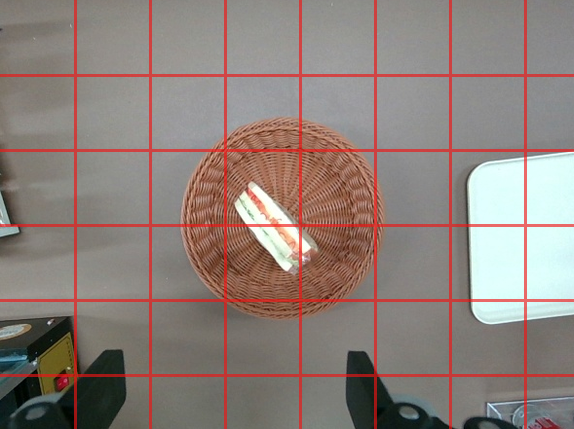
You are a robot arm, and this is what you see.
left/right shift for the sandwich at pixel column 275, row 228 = 2.7cm right
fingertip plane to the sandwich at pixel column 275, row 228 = 34.4cm
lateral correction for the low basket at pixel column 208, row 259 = left
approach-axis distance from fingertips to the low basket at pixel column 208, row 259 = 41.1cm
